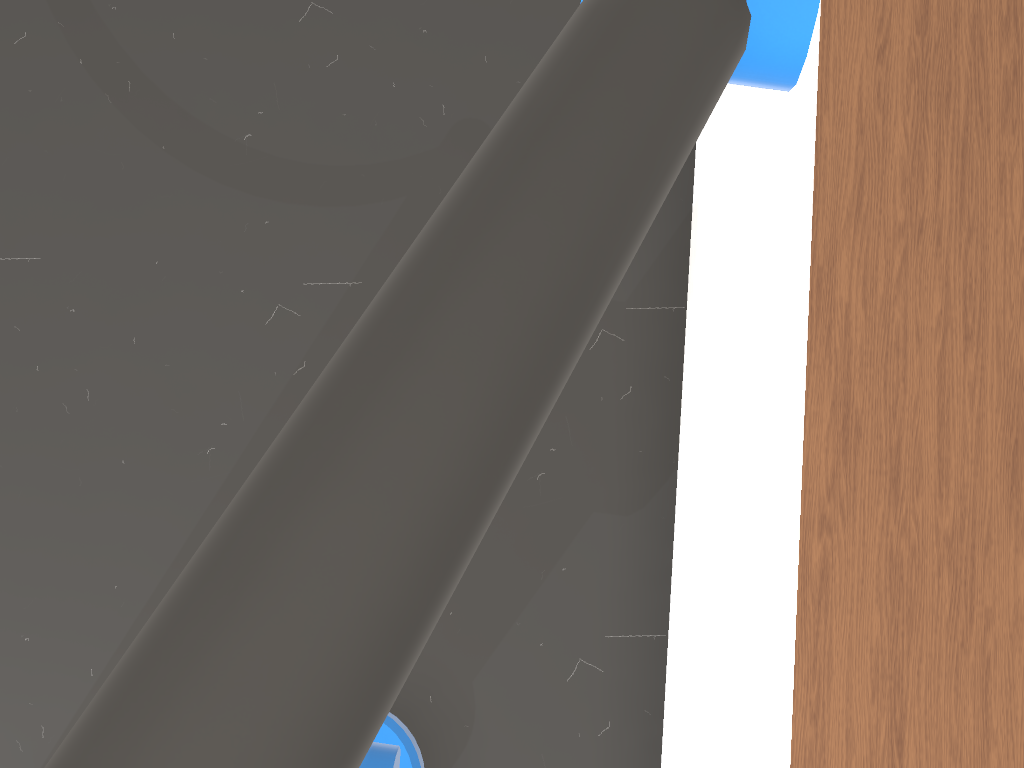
Is point (598, 22) at a shallower depth than point (681, 314)? True or false? -> true
What's the 3D distance point (689, 128) to point (398, 714)? A rough figure will do. Write numbers in words. -> forty-eight centimetres
How much distance separates the camera from point (412, 737)? A rough figure will do. Write numbers in words. -> seventy-five centimetres
Need depth of point (398, 714) from the camera. A rough figure will do. Write numbers in words. -> seventy-seven centimetres
How much distance separates the camera from point (689, 128)? A rough figure will do. Write numbers in words. -> thirty-seven centimetres
What is the distance between the camera and point (232, 162)? A rough figure will do. Write numbers in words. -> eighty-three centimetres
How far is point (706, 137) from me, looking through this camera? A rough figure will do. Write numbers in words. -> seventy-eight centimetres
